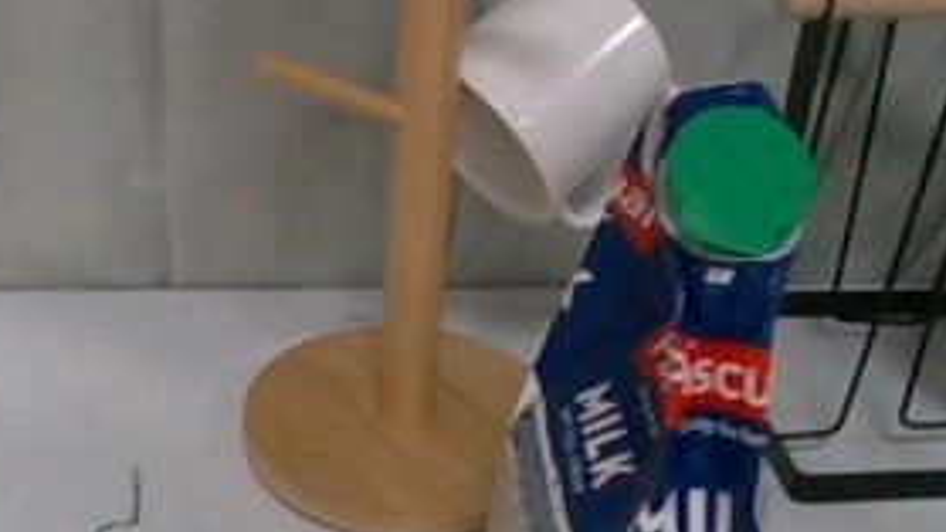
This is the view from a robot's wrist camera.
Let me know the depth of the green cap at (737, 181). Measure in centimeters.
27.2
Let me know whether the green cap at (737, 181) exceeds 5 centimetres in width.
no
